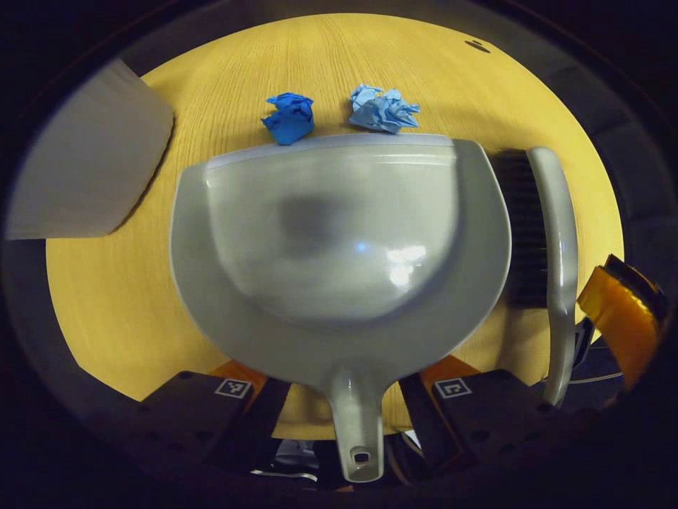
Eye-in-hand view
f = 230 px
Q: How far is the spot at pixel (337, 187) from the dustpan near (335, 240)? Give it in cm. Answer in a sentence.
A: The distance separating the spot at pixel (337, 187) and the dustpan near (335, 240) is roughly 3.9 cm.
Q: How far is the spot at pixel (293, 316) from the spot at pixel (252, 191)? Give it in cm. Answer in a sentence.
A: The distance separating the spot at pixel (293, 316) and the spot at pixel (252, 191) is roughly 10.0 cm.
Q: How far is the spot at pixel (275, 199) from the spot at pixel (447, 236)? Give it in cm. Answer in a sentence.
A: The distance separating the spot at pixel (275, 199) and the spot at pixel (447, 236) is roughly 12.0 cm.
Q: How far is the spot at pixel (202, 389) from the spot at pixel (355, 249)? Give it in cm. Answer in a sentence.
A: The distance separating the spot at pixel (202, 389) and the spot at pixel (355, 249) is roughly 12.3 cm.
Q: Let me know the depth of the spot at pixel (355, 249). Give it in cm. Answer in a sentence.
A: From the lens, the spot at pixel (355, 249) is about 14.3 cm away.
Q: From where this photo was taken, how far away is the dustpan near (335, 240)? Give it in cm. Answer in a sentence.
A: The depth of the dustpan near (335, 240) is 14.3 cm.
